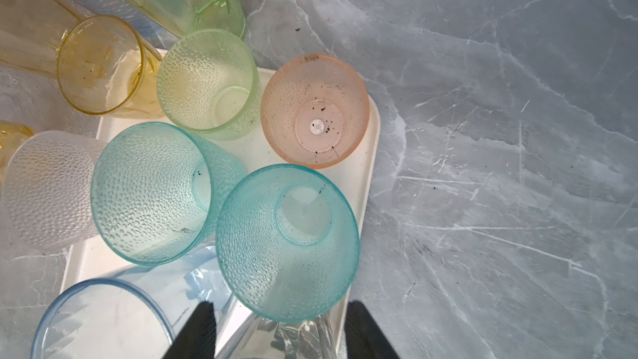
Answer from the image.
> Would the tool's pointing direction hit within 1 centimeter of the dimpled teal tumbler @ (286, 244)?
No.
> What forward advance puts the fingertips level with the dimpled teal tumbler @ (286, 244)? Round it.
6 centimeters.
